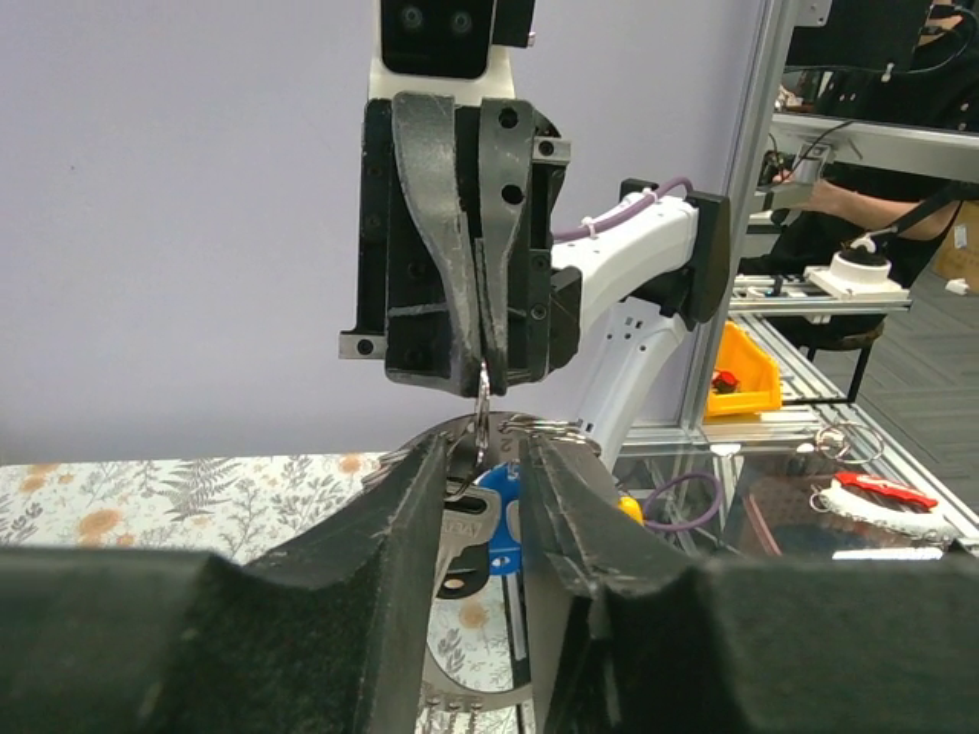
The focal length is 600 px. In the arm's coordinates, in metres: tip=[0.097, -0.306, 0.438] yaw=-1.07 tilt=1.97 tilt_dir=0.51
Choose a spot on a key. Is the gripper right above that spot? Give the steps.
Key: at (470, 520)
Where the gripper would land: (477, 449)
Offset right in the picture ≈ -0.002 m
Offset up in the picture ≈ 0.002 m
Picture right, in the arm's axes = (cos(yaw), sin(yaw)) = (cos(-1.07), sin(-1.07)) = (0.480, -0.877)
Picture up, in the arm's axes = (-sin(yaw), cos(yaw)) = (0.877, 0.480)
Move = offset right · picture right + offset up · picture up = -0.002 · (0.480, -0.877) + 0.002 · (0.877, 0.480) = (0.001, 0.003) m
Target = tip + move = (0.097, -0.306) + (0.001, 0.003) = (0.098, -0.303) m
Length of the move = √(0.001² + 0.003²) = 0.003 m
Lined up (within 0.02 m)? 0.003 < 0.02, so yes
